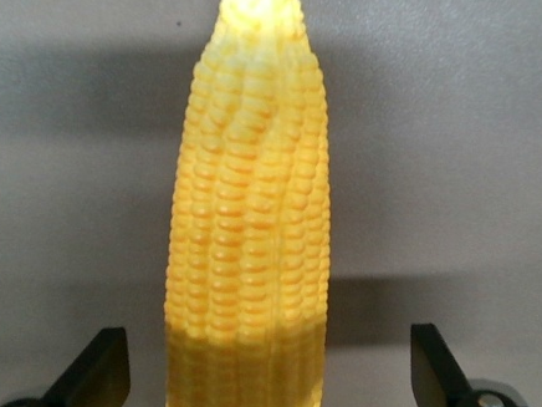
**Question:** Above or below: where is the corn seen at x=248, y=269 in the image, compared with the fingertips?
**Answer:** In the image, the corn seen at x=248, y=269 is above the fingertips.

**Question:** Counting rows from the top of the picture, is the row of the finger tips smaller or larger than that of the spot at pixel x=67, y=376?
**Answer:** The row number is smaller for the finger tips.

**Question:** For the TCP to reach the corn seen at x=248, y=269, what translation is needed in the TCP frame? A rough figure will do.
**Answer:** To land the fingertips on the corn, translate the gripper 0 cm left, 3 cm up and 3 cm back.

